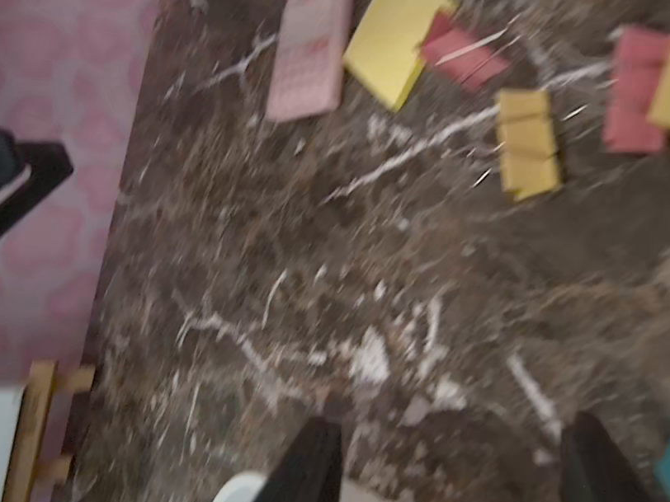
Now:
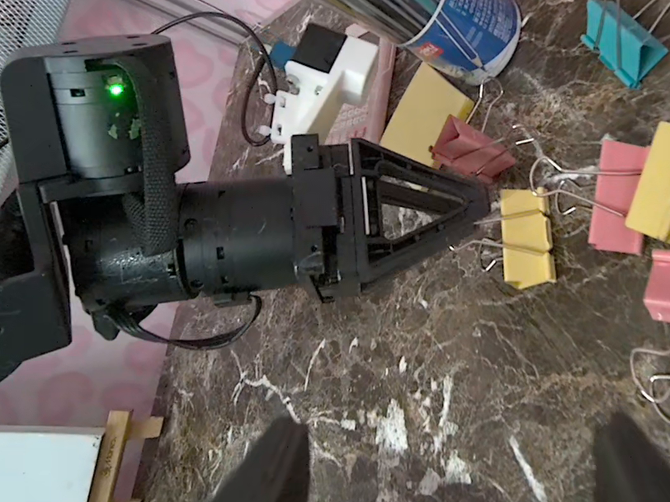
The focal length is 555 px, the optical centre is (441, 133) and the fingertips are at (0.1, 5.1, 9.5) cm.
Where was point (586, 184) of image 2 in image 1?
[595, 82]
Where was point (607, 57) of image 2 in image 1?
out of view
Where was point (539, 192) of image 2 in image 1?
[541, 93]
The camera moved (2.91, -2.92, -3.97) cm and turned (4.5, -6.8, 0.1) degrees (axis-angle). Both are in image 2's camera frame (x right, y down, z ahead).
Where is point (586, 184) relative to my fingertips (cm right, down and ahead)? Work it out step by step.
Same point in image 1: (595, 82)
Lens distortion: small
Corrected for the turn = (595, 82) rotated by (-4.5, 6.8, -0.1) degrees = (668, 124)
Parallax in x = 668 − 586 = 82 px
Pixels from centre = 668 − 441 = 227 px
Depth = (focal length × move right − pixels from centre × move ahead) ÷ parallax = (555 × 2.91 − 227 × (-3.97)) ÷ 82 = (1615.05 − (-901.19)) ÷ 82 = 2516.24 ÷ 82 = 30.7 cm
Right of the camera ≈ 8.1 cm
Down from the camera ≈ 2.6 cm
Offset = (right, down, depth) − fingertips = (8.1, 2.6, 30.7) − (0.1, 5.1, 9.5) = (8.0, -2.5, 21.2) cm
Between the fingers? no
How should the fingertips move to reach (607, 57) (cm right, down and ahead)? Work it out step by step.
Same point in image 1: out of view, so can't triangulate
Depth ≈ 31.6 cm
Right of the camera ≈ 9.5 cm
Down from the camera ≈ -4.1 cm
Offset = (right, down, depth) − fingertips = (9.5, -4.1, 31.6) − (0.1, 5.1, 9.5) = (9.4, -9.2, 22.1) cm
Between the fingers? no
